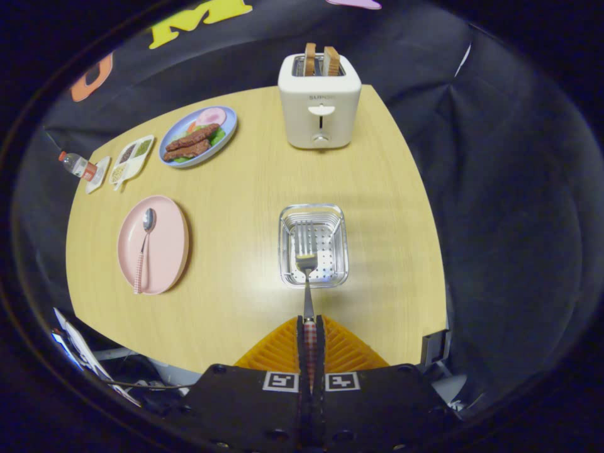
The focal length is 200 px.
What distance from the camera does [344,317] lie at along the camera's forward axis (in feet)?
0.948

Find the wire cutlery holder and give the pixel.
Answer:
(314,245)

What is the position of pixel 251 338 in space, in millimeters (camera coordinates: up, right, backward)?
(-214, -90, -285)

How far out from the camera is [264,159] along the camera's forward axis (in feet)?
1.268

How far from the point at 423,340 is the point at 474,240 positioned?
509 millimetres

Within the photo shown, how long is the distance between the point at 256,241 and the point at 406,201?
0.948ft

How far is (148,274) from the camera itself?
0.309m

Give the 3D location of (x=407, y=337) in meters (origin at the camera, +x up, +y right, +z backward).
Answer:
(-0.225, 0.181, -0.268)

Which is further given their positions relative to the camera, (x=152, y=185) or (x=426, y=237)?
(x=152, y=185)

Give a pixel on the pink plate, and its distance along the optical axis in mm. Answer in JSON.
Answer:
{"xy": [163, 245], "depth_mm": 330}

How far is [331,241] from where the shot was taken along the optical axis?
326 mm

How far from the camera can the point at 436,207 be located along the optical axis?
76.1cm

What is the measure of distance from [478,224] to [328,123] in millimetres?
646

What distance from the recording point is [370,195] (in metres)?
0.354

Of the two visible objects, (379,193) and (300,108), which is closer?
(300,108)

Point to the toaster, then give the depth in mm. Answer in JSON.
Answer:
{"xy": [319, 107], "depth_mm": 253}

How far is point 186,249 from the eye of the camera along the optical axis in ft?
1.022

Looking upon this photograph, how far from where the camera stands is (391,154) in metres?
0.380

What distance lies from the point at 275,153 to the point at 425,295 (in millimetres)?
428

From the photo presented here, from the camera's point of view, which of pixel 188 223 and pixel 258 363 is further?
pixel 188 223
